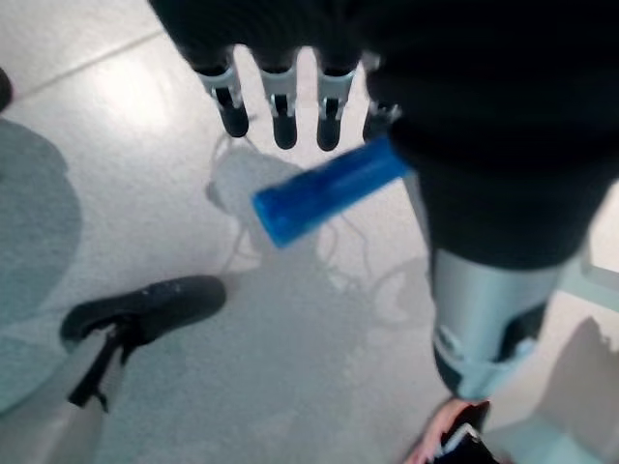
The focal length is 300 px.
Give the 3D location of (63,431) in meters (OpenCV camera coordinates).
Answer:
(-0.197, 0.143, 0.232)

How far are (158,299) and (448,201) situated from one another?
0.46m

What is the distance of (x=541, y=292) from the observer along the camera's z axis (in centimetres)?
7.4

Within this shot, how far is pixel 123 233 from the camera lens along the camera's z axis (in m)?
0.42

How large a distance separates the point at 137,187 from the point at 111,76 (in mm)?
142

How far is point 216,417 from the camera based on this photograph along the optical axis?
0.51 m

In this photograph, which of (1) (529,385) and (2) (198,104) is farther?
(1) (529,385)

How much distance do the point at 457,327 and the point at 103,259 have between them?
47.3 cm

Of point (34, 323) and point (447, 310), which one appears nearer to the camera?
point (447, 310)

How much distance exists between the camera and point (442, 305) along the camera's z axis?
90mm

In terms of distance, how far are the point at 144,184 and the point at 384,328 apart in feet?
1.60

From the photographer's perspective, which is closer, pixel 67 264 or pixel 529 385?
pixel 67 264

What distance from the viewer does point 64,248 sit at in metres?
0.40

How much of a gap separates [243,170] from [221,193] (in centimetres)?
4.8

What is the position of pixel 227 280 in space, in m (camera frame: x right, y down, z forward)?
(-0.141, 0.050, 0.479)

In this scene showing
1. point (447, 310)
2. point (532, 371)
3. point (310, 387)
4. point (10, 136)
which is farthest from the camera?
point (532, 371)

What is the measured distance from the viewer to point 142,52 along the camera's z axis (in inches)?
15.58

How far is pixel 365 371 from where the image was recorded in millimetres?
601

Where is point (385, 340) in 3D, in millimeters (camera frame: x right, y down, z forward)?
(141, 185, 607)

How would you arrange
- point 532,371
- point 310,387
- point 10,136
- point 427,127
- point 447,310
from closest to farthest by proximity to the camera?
point 427,127
point 447,310
point 10,136
point 310,387
point 532,371

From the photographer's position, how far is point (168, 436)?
47.8 centimetres

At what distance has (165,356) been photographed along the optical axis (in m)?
0.46

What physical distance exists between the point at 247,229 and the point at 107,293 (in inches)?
8.43
